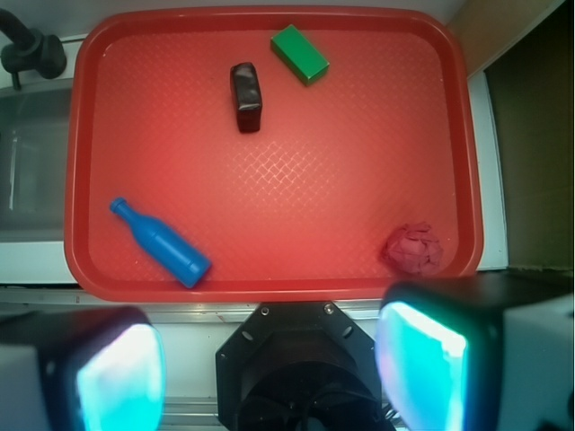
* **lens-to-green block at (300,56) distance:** 29 centimetres
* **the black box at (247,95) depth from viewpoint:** 26 centimetres
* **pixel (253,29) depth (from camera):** 31 centimetres
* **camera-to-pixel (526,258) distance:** 28 centimetres
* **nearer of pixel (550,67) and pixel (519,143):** Pixel (550,67)
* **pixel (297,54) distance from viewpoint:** 29 centimetres
